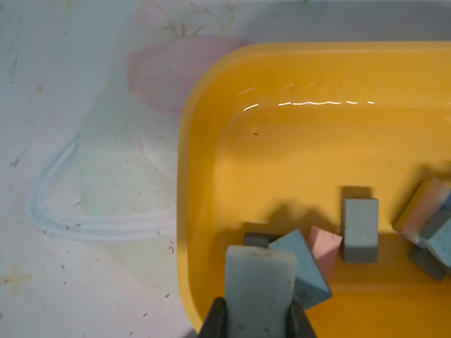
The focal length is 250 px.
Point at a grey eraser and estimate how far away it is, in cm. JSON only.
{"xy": [359, 208], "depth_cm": 18.1}
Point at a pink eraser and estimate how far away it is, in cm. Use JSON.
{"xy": [324, 242], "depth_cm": 17.6}
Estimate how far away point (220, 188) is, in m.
0.192
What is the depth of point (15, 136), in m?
0.201
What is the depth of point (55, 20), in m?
0.204
